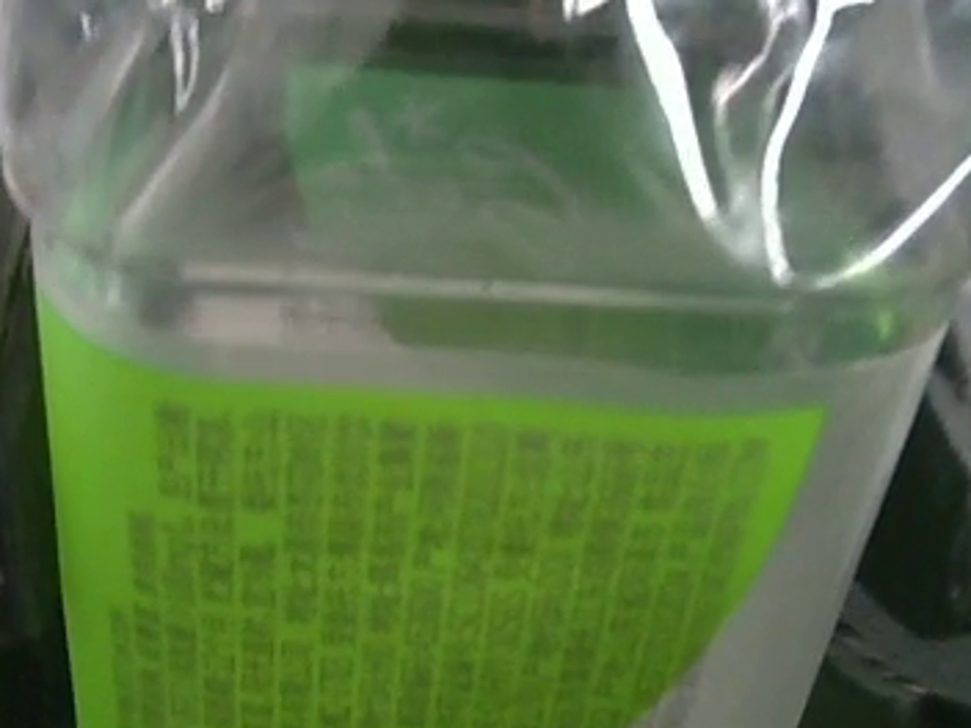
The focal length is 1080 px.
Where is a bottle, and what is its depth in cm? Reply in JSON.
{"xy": [497, 183], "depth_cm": 5.4}
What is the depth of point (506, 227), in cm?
5.3
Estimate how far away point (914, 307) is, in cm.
5.8
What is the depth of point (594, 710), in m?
0.064
